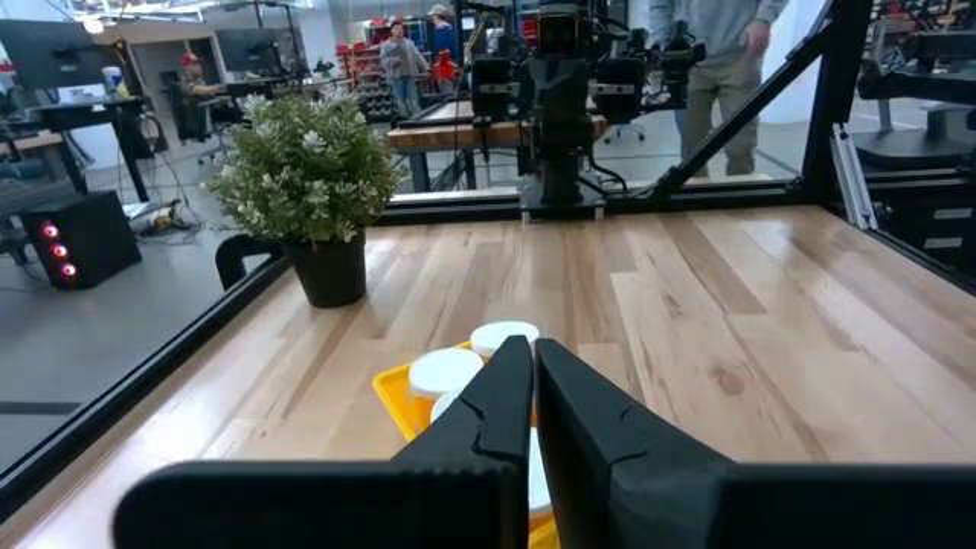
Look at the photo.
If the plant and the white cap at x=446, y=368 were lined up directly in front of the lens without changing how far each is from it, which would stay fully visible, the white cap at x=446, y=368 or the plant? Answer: the white cap
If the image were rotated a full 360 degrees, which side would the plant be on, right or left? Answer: left
